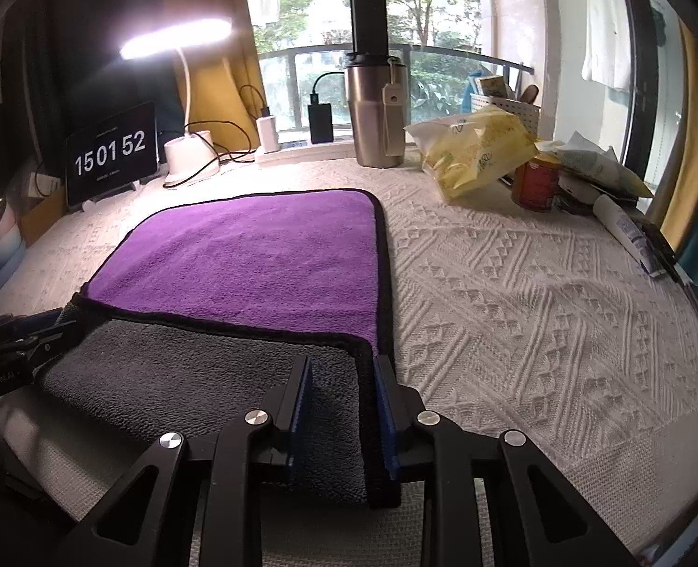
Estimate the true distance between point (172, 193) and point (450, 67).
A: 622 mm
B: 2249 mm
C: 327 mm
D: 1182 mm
B: 2249 mm
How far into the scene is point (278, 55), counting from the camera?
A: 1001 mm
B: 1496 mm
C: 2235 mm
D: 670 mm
B: 1496 mm
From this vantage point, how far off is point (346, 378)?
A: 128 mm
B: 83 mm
A: 128 mm
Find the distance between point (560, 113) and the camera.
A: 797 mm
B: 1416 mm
B: 1416 mm
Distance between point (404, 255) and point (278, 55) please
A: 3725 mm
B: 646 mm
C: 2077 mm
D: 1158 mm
C: 2077 mm
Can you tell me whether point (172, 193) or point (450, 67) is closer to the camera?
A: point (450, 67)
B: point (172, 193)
B: point (172, 193)
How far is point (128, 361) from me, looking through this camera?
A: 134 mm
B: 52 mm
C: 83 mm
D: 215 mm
A: 134 mm
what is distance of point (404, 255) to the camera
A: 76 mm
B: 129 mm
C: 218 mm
C: 218 mm
